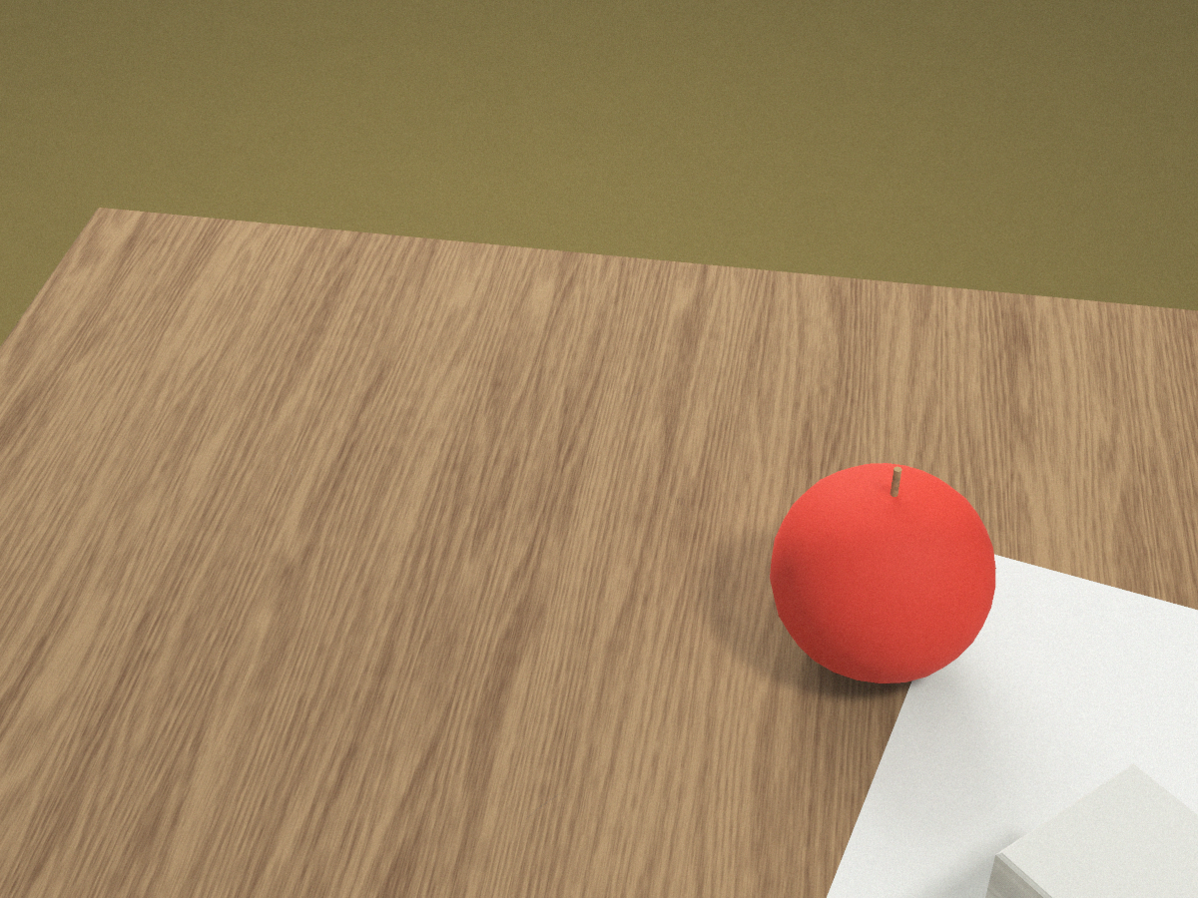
Please tell me the depth of the surface at x=800, y=532 as seen from the camera. Measure in cm. Round it. Write numbers in words. Fifty-seven centimetres
i need the depth for the surface at x=861, y=22
Measure in cm. Round it. Write numbers in words. Two hundred forty-four centimetres
Estimate the distance between the camera and the surface at x=1152, y=696. Measure in cm. Round it. Write numbers in words. Fifty-nine centimetres
If I'm looking through this camera, how far away is the surface at x=459, y=199? Measure in cm. Round it. Write numbers in words. Two hundred seven centimetres
please estimate depth for the surface at x=803, y=546
Measure in cm. Round it. Write numbers in words. Fifty-seven centimetres
Figure out whether the surface at x=987, y=121 or the surface at x=561, y=891 is nearer the camera. The surface at x=561, y=891
Please compute the straight-line distance between the surface at x=800, y=532 and the surface at x=987, y=121. Measure in cm. Round it. Write numbers in words. One hundred seventy-seven centimetres
In the actual world, the surface at x=803, y=546 is how far from the surface at x=561, y=891? Measure in cm. Round it. Write numbers in words. Thirteen centimetres
